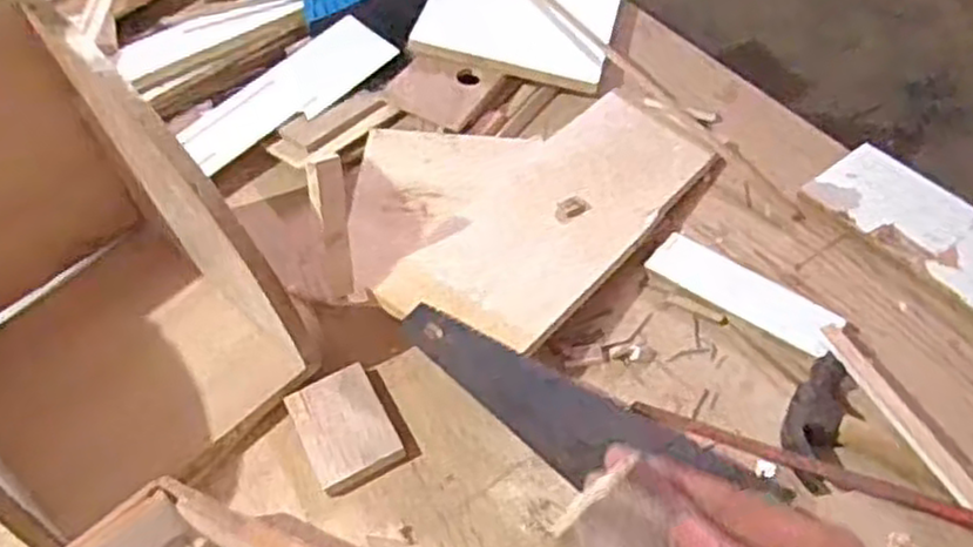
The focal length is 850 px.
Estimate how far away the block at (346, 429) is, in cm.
82.3
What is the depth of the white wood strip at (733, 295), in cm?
88.5
